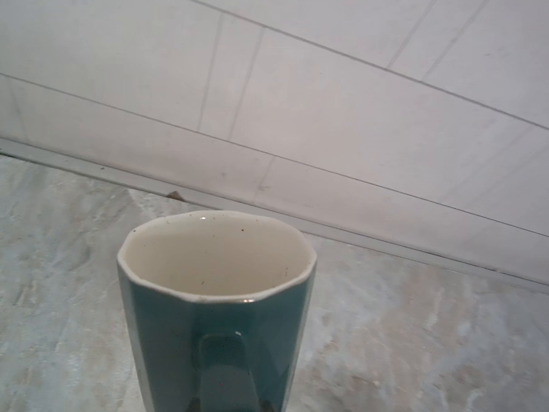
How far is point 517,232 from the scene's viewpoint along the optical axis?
0.503 meters

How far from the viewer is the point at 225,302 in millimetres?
96

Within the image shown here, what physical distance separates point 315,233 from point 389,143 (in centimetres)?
13.6

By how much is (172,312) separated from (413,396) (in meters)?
0.359

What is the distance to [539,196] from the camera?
0.451 metres

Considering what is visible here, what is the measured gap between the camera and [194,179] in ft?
1.362

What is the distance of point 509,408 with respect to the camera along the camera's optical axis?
0.396 meters

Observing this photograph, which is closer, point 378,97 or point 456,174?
point 378,97

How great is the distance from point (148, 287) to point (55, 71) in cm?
31.7

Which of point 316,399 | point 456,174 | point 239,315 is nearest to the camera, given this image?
point 239,315

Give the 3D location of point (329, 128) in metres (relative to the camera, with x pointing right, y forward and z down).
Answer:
(0.058, 0.366, -0.079)

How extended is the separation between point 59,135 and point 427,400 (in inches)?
20.77

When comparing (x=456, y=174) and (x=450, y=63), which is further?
(x=456, y=174)

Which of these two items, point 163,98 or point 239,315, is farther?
point 163,98

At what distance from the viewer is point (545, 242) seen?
0.520 metres

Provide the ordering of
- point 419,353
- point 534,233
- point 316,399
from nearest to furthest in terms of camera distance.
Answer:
point 316,399
point 419,353
point 534,233

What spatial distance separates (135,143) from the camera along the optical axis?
0.368 meters

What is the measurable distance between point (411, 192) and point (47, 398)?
46.1 centimetres

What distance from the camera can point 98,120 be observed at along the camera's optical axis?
1.126ft

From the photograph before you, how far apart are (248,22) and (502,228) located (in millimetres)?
448

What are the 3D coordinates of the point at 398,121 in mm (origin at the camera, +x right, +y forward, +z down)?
(129, 365, -82)

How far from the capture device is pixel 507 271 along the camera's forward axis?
576 millimetres

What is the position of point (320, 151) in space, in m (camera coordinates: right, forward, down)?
(0.051, 0.388, -0.058)
